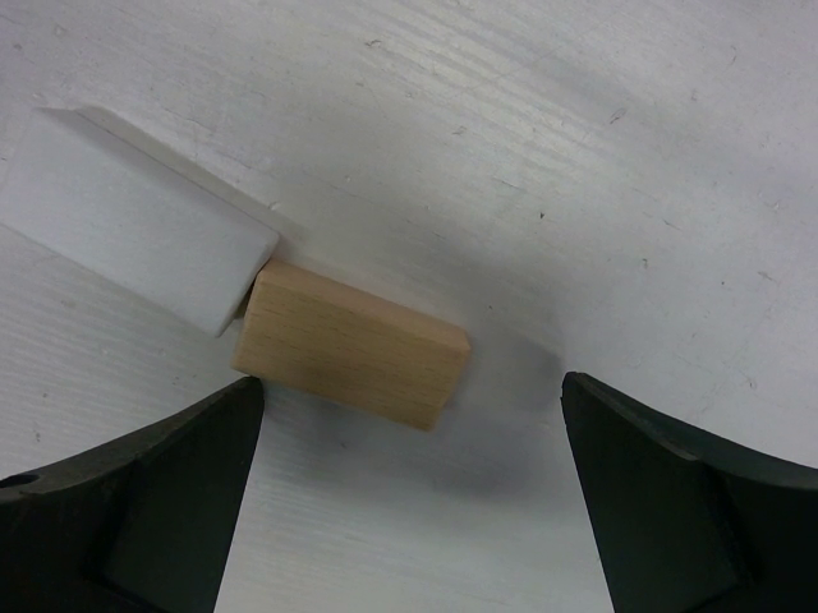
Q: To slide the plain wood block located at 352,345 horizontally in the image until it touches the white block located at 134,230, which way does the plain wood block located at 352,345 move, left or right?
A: Left.
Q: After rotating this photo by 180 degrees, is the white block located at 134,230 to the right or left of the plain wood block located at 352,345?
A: Right.
